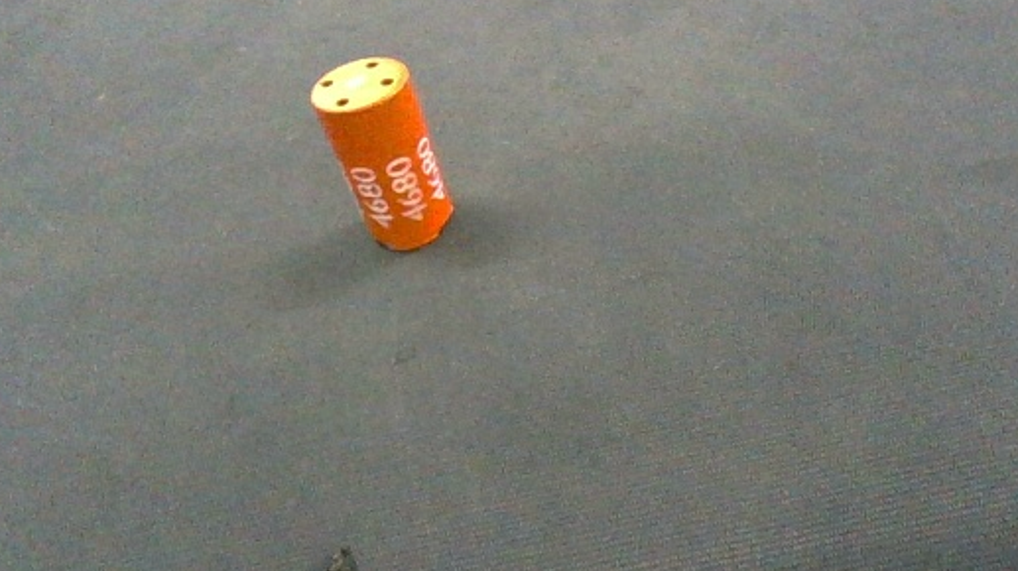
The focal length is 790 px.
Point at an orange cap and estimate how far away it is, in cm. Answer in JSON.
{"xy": [365, 101], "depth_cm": 32.8}
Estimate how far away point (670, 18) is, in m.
0.51
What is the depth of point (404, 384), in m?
0.33
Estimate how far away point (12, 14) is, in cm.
65.7
